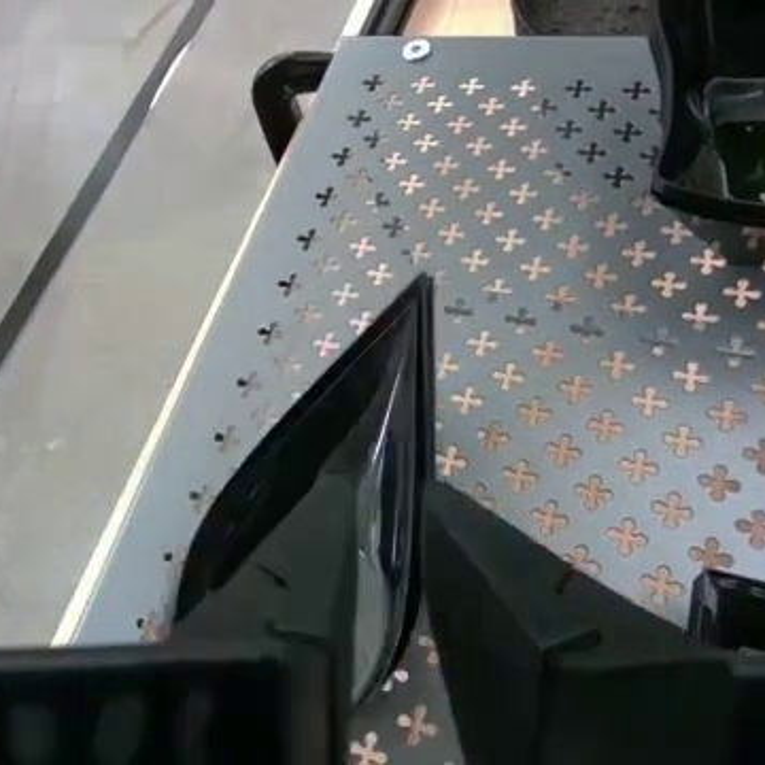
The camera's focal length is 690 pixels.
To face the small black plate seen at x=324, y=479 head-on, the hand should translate 0.01m to the left and 0.01m up.
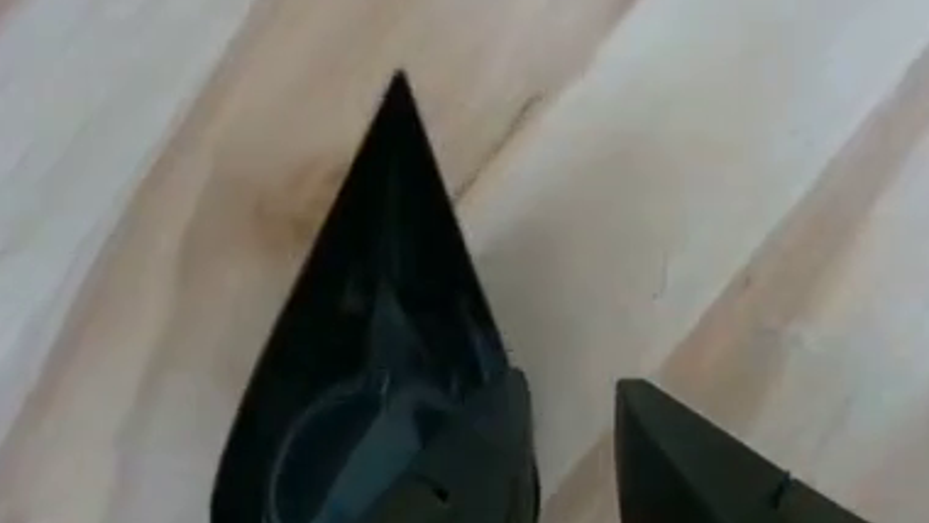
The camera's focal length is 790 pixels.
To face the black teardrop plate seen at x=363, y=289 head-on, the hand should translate 0.03m to the left and 0.01m up.
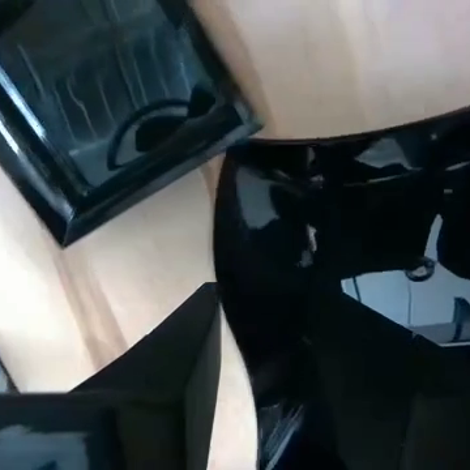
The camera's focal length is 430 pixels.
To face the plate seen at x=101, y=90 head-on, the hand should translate 0.04m to the left and 0.05m up.
